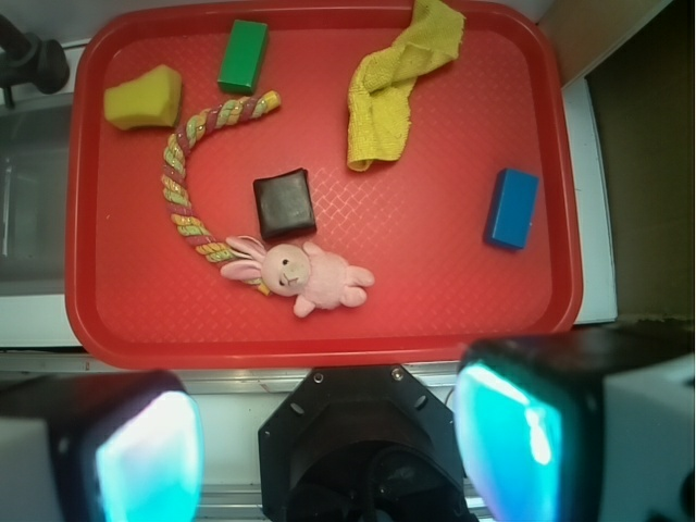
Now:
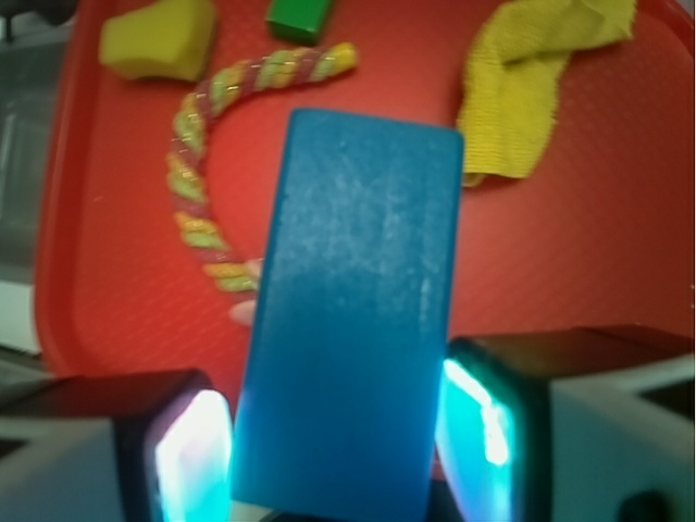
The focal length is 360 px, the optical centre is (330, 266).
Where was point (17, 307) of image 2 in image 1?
[46, 310]
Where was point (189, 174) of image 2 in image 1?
[178, 188]
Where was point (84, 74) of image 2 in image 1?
[88, 128]
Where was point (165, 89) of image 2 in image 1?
[150, 134]
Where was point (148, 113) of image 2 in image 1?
[140, 151]
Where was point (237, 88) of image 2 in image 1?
[203, 128]
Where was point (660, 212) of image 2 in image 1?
[492, 168]
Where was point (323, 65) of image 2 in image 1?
[259, 107]
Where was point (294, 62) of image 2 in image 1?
[240, 107]
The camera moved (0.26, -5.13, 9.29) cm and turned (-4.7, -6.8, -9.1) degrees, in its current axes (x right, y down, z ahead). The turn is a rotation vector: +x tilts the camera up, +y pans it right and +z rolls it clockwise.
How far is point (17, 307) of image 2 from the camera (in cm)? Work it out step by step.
Same point in image 1: (46, 310)
Lens distortion: too large to triangulate
Depth by eye ≈ 22.6 cm
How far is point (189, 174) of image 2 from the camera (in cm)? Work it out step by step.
Same point in image 1: (178, 188)
Lens distortion: small
Without the rotation = (178, 188) rotated by (4.7, 6.8, 9.1) degrees = (239, 141)
Disparity in x = 239 − 189 = 50 px
Pixels from centre = 239 − 330 = -91 px
Depth = (focal length × move right − pixels from centre × move ahead) ÷ disparity = (360 × 0.26 − (-91) × 9.29) ÷ 50 = (93.6 − (-845.39)) ÷ 50 = 938.99 ÷ 50 = 18.8 cm
